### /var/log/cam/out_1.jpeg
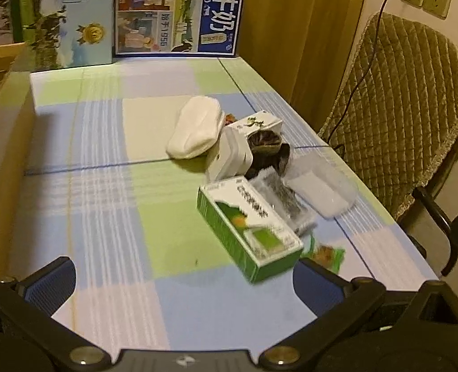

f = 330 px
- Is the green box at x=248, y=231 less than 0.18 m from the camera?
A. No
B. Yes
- A
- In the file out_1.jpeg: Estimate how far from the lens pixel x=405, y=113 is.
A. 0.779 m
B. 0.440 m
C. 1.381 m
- A
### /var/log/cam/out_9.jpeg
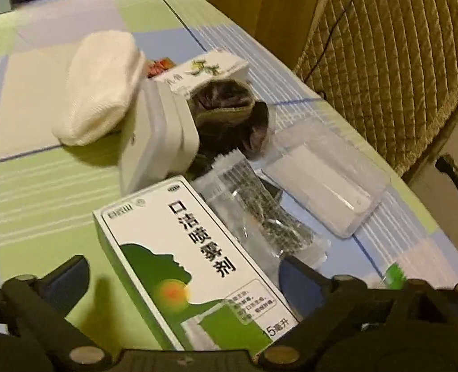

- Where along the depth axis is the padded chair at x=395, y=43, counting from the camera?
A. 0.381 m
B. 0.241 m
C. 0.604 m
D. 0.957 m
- C
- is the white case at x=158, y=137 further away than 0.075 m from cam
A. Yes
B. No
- A
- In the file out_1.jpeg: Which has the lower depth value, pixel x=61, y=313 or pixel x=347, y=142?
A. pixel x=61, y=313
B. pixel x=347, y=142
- A
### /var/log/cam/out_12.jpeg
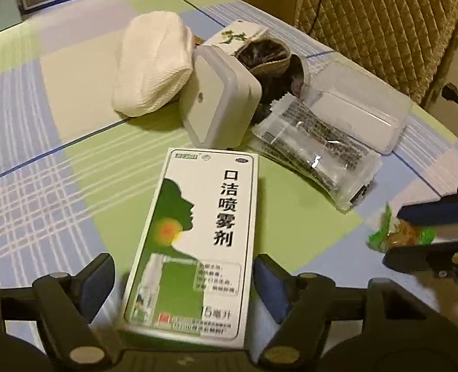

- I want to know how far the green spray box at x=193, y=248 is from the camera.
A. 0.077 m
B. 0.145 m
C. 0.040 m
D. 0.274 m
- B
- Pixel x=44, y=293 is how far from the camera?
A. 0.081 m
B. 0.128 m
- A
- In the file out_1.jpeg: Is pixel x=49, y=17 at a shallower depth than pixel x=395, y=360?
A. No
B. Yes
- A
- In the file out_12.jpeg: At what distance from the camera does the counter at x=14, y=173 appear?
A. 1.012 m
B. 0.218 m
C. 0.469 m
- B
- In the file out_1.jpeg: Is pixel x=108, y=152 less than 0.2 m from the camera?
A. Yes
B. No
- B
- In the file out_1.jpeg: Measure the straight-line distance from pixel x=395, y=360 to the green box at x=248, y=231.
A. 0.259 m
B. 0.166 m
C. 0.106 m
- A
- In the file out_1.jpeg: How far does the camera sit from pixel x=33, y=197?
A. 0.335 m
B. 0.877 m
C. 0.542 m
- A
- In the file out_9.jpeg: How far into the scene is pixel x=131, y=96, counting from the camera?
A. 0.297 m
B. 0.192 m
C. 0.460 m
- B
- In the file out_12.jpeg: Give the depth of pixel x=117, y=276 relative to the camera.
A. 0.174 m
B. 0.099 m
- A
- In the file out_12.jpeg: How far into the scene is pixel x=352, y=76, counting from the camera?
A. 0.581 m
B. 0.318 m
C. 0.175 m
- B
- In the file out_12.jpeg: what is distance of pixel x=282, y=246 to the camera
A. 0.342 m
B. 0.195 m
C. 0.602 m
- B
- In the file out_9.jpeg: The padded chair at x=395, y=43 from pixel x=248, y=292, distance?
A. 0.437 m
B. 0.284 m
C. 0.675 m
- C
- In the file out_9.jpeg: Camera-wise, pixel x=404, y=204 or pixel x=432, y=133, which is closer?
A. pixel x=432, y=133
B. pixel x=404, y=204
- B
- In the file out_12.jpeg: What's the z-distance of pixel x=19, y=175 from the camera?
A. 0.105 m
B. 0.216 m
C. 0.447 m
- B
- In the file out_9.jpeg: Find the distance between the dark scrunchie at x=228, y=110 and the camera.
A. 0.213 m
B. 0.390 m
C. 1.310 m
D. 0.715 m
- A
